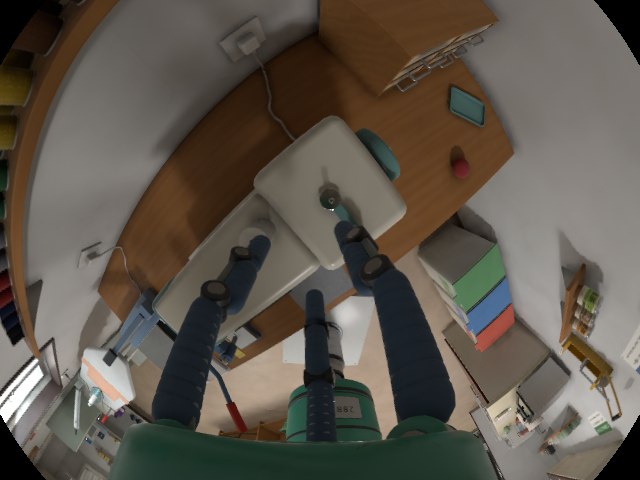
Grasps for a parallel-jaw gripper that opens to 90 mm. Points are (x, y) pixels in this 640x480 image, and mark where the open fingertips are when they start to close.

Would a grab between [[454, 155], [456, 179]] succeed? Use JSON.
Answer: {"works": true}

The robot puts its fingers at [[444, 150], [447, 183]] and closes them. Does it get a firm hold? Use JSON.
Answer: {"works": false, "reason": "misses"}

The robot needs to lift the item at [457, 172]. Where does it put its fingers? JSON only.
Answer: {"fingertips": [[456, 154], [458, 181]]}

